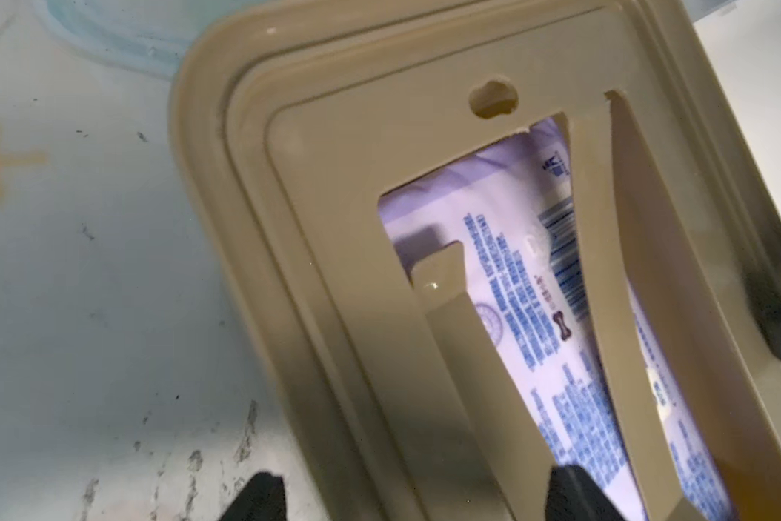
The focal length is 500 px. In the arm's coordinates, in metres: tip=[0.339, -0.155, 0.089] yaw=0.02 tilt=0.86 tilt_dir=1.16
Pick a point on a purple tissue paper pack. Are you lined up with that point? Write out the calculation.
Purple tissue paper pack: at (499, 271)
Spot straight below the gripper: (411, 473)
Gap right in the picture ≈ 0.027 m
Gap up in the picture ≈ 0.039 m
Picture right, in the arm's axes = (cos(yaw), sin(yaw)) = (cos(0.02), sin(0.02)) = (1.000, 0.020)
Picture up, in the arm's axes = (-sin(yaw), cos(yaw)) = (-0.020, 1.000)
Move = gap right × picture right + gap up × picture up = 0.027 × (1.000, 0.020) + 0.039 × (-0.020, 1.000) = (0.026, 0.040) m
Target = tip + move = (0.339, -0.155) + (0.026, 0.040) = (0.365, -0.115) m
Distance to move = √(0.026² + 0.040²) = 0.048 m
Lined up (within 0.02 m)? 0.048 ≥ 0.02, so no
